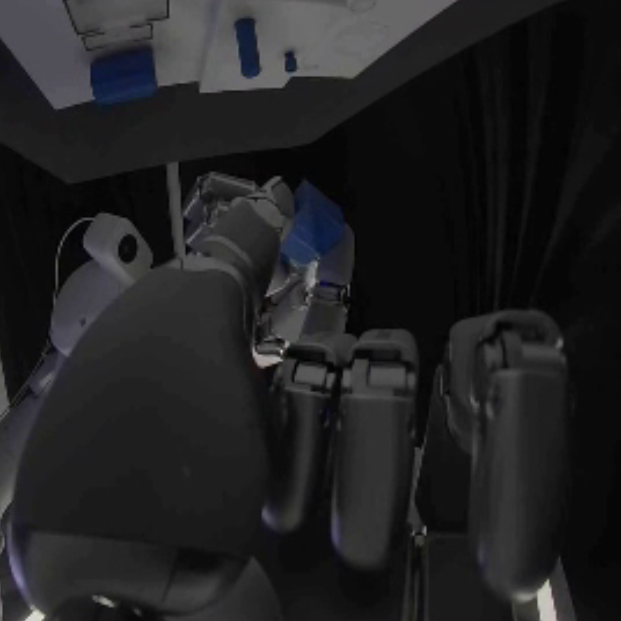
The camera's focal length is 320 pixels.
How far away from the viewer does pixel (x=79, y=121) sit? Somewhere near 281mm.
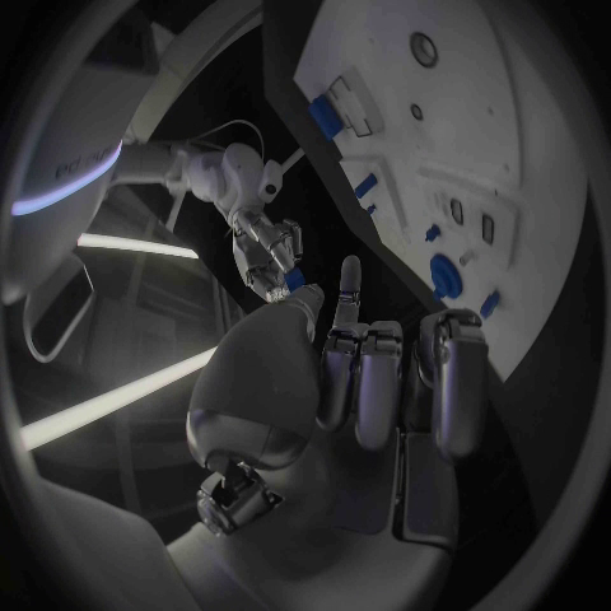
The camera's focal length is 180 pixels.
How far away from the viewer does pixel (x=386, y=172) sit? Somewhere near 200mm.
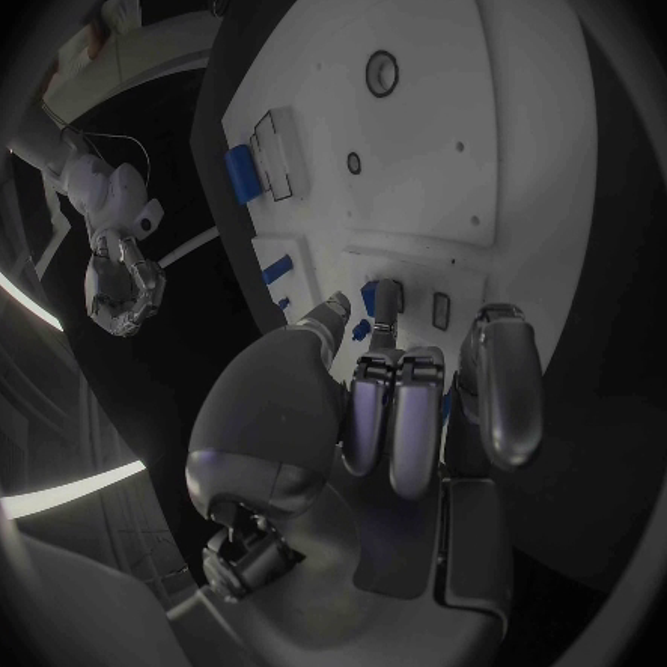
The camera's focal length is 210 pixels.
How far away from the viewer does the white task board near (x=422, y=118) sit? Somewhere near 73mm.
